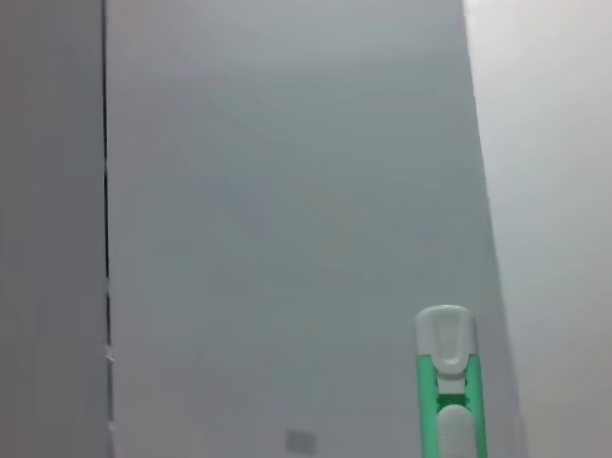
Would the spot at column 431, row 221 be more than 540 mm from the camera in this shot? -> Yes.
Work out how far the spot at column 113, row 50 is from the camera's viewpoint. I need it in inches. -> About 33.6 in.
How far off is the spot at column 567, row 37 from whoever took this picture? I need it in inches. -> 109.5 in.
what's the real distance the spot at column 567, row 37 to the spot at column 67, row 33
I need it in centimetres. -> ~236.0 cm
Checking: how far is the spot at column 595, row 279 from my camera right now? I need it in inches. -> I'd say 105.2 in.
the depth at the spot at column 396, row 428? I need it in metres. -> 0.716 m or so.
